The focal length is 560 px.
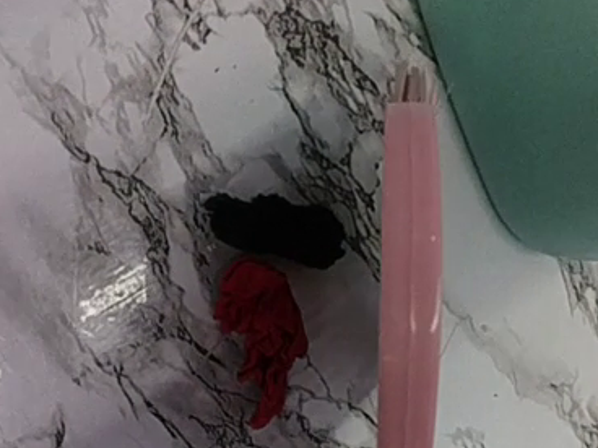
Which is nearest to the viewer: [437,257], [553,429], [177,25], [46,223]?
[437,257]

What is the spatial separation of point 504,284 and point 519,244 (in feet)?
0.073

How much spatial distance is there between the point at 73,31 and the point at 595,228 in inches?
8.20

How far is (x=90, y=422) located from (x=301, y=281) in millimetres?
92

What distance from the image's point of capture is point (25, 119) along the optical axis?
0.560 feet

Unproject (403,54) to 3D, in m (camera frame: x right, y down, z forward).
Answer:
(0.045, -0.075, 0.237)

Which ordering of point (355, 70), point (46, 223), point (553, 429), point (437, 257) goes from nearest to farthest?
point (437, 257) < point (46, 223) < point (355, 70) < point (553, 429)

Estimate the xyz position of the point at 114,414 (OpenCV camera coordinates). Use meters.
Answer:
(-0.063, 0.063, 0.174)

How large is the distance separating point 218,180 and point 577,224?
14.1 cm

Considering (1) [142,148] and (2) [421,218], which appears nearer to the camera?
(2) [421,218]

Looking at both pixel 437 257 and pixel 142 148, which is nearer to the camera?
pixel 437 257

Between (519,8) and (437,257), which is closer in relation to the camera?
(437,257)

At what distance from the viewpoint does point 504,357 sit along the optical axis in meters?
0.248

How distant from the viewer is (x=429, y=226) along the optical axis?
0.085 metres

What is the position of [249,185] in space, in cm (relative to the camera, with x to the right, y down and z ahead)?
(-1.8, -1.4, 20.2)

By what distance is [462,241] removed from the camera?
9.51 inches

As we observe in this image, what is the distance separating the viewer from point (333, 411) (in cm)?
20.9

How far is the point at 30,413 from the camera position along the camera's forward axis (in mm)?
163

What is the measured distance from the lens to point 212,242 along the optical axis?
195mm

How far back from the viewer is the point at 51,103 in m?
0.175

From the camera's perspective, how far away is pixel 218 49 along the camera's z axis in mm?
201

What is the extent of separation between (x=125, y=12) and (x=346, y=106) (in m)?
0.094
